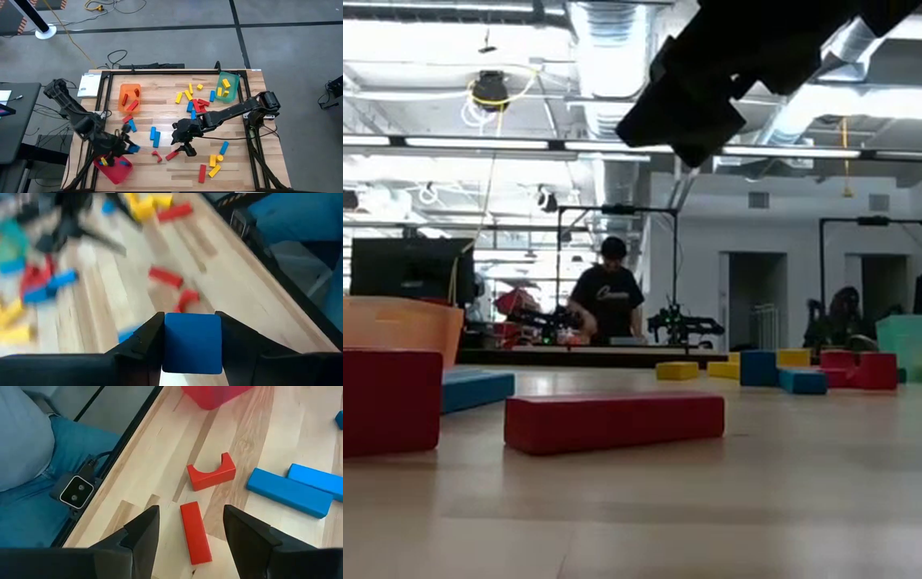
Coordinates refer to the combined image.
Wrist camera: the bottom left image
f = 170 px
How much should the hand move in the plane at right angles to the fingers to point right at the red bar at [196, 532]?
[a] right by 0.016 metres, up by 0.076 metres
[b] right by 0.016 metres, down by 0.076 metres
b

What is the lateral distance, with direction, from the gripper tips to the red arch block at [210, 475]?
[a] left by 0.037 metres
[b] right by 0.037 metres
b

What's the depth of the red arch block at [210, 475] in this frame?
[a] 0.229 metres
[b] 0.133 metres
a

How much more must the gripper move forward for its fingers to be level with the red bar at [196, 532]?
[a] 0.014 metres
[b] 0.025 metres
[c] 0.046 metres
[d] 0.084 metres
d

